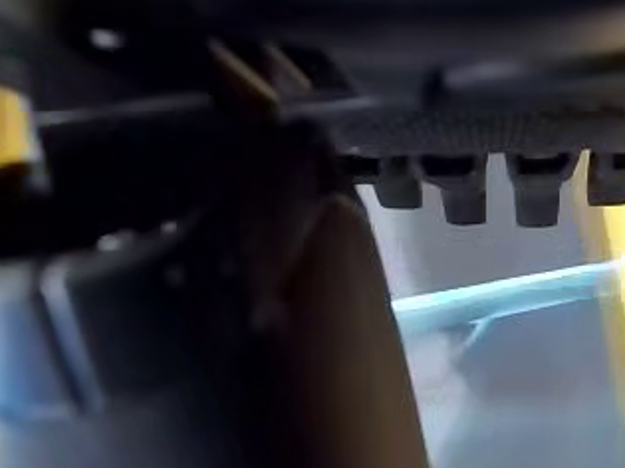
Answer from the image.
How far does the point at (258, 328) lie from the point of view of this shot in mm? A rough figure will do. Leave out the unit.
56

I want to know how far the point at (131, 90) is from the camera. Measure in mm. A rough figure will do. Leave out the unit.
63

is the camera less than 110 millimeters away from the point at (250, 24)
yes

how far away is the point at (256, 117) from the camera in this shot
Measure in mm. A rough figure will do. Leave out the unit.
65

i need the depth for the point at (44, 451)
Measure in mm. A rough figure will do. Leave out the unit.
53

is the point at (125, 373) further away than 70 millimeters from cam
no

